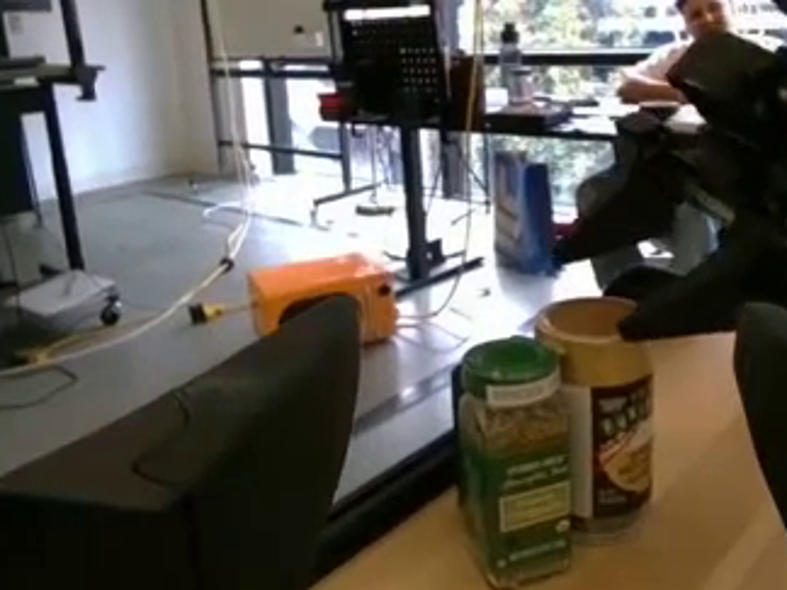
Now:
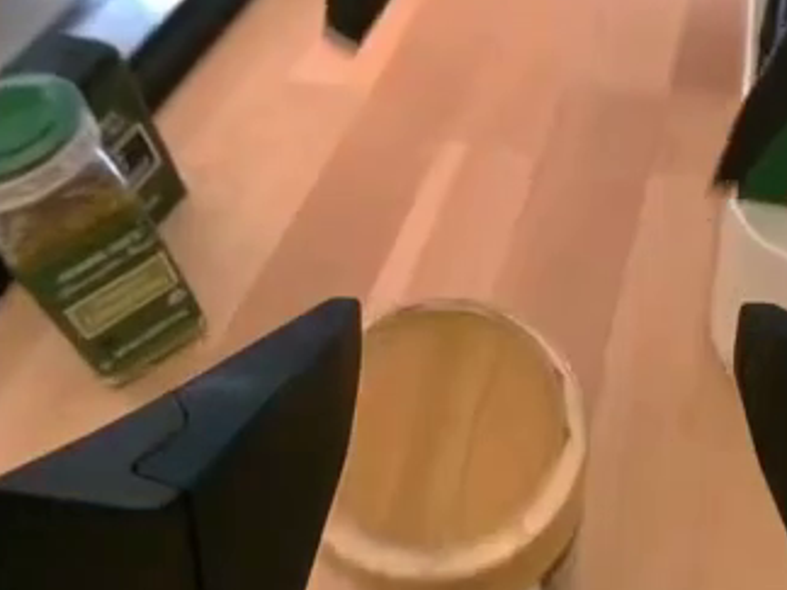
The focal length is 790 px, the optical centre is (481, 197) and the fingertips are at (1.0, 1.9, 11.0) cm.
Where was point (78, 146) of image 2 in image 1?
[553, 380]
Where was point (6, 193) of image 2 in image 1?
[508, 393]
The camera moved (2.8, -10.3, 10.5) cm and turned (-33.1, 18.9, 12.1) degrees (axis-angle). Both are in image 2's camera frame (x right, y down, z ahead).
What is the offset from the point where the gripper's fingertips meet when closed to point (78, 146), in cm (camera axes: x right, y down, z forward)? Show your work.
Same point in image 1: (553, 380)
Lens distortion: small
Without the rotation = (553, 380) rotated by (33.1, -18.9, -12.1) degrees = (268, -84)
Parallax in y = -84 − 146 = -230 px
Pixels from centre = -84 − 197 = -281 px
Depth = (focal length × move down − pixels from centre × move ahead) / parallax = (790 × (-10.3) − (-281) × 10.5) / (-230) = (-8137 − (-2950.5)) / (-230) = -5186.5 / (-230) = 22.6 cm
Right of the camera = (x − centre x) × depth / focal length = (78 − 481) × 22.6 / 790 = -11.5 cm
Down from the camera = (y − centre y) × depth / focal length = (146 − 197) × 22.6 / 790 = -1.5 cm
From the fingertips = (right, down, depth) − fingertips = (-11.5, -1.5, 22.6) − (1.0, 1.9, 11.0) = (-12.5, -3.4, 11.6) cm
Would the fingertips close on that exact spot? no
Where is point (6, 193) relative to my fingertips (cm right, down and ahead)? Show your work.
Same point in image 1: (508, 393)
Lens distortion: small
Without the rotation = (508, 393) rotated by (33.1, -18.9, -12.1) degrees = (224, -61)
Parallax in y = -61 − 193 = -254 px
Pixels from centre = -61 − 197 = -258 px
Depth = (focal length × move down − pixels from centre × move ahead) / parallax = (790 × (-10.3) − (-258) × 10.5) / (-254) = (-8137 − (-2709)) / (-254) = -5428 / (-254) = 21.4 cm
Right of the camera = (x − centre x) × depth / focal length = (6 − 481) × 21.4 / 790 = -12.9 cm
Down from the camera = (y − centre y) × depth / focal length = (193 − 197) × 21.4 / 790 = -0.1 cm
From the fingertips = (right, down, depth) − fingertips = (-12.9, -0.1, 21.4) − (1.0, 1.9, 11.0) = (-13.9, -2.0, 10.4) cm
Would the fingertips close on that exact spot? no
